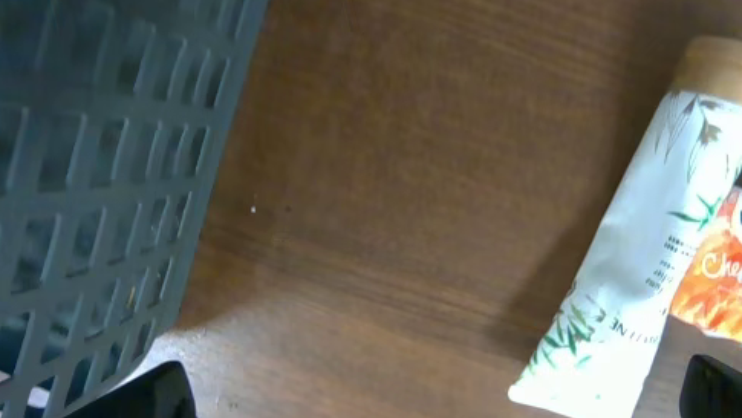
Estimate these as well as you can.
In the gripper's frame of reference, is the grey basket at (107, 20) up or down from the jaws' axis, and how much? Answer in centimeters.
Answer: up: 5.7
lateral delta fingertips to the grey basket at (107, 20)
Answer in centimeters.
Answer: left: 11.0
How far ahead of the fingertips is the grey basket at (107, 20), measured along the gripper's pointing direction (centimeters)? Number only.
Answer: 10.3
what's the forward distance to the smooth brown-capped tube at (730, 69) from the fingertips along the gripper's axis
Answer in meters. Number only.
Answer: 0.165
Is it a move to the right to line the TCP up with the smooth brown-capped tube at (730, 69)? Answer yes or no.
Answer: Yes
